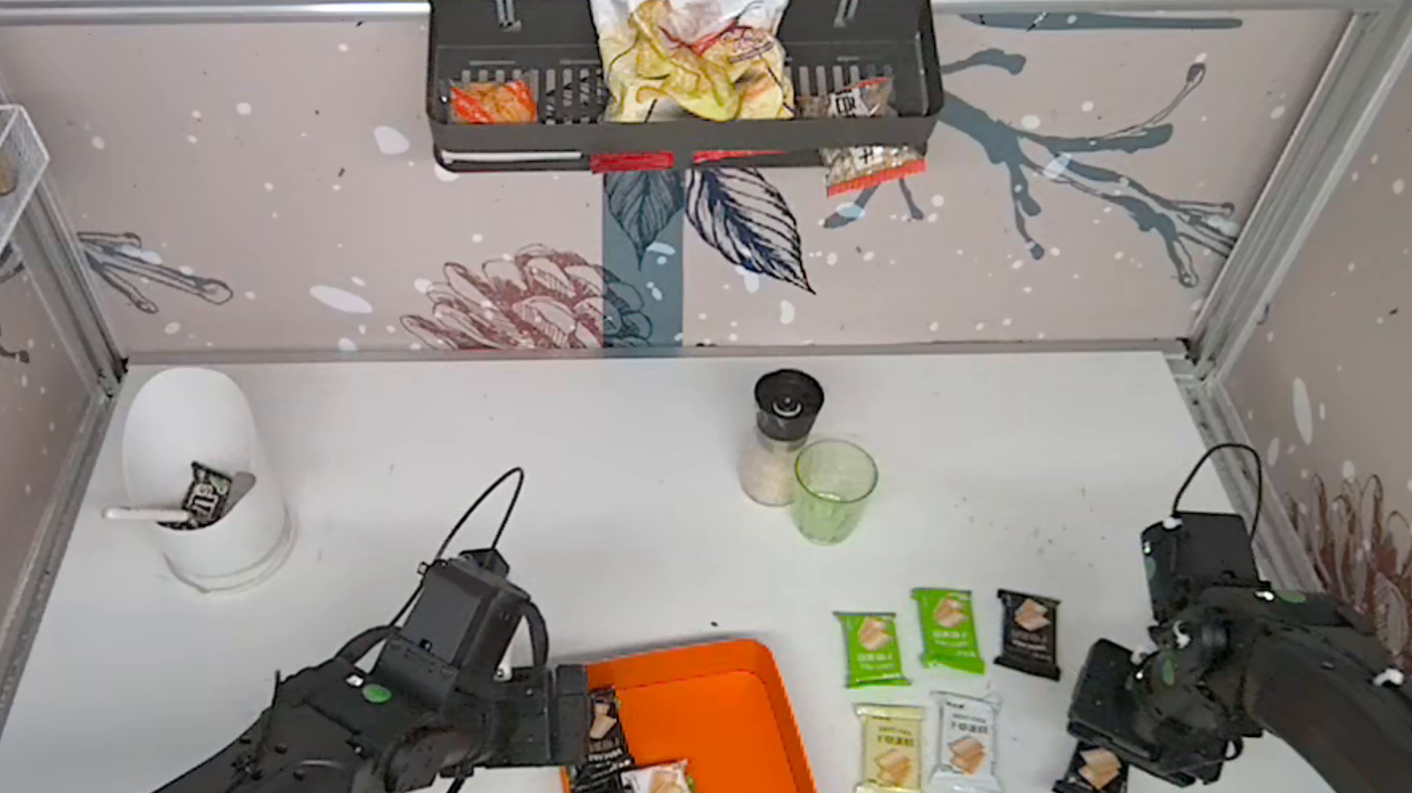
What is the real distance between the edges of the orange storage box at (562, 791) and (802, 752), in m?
0.20
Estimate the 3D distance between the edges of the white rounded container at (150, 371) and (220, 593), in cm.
20.5
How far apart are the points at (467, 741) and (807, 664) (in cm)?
38.6
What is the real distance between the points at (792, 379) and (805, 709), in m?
0.29
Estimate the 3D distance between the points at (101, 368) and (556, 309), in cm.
49.3
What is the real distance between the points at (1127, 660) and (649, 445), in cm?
48.5
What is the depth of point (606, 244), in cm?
118.7
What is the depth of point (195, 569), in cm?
103.6
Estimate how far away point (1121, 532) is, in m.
1.08
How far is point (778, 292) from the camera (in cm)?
123.6
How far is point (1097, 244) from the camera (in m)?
1.20
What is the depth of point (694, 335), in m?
1.26
